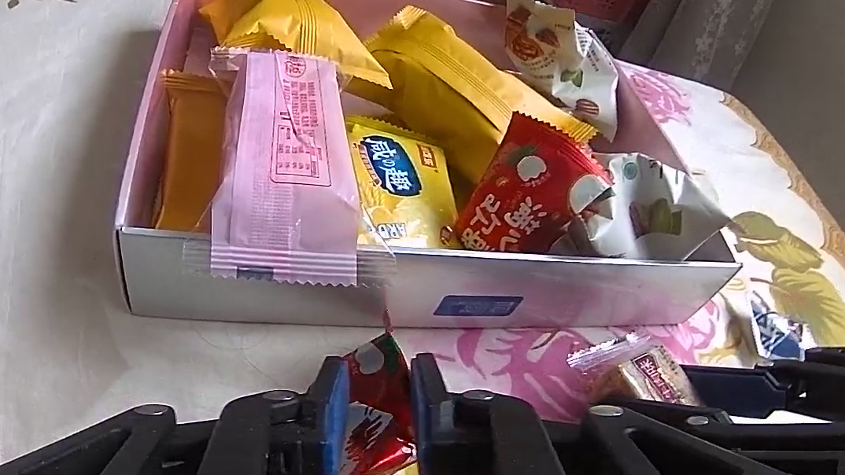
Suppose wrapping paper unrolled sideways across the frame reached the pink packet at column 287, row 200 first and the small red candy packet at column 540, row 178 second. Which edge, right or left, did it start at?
left
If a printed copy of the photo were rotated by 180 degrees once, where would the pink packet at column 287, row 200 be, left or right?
right
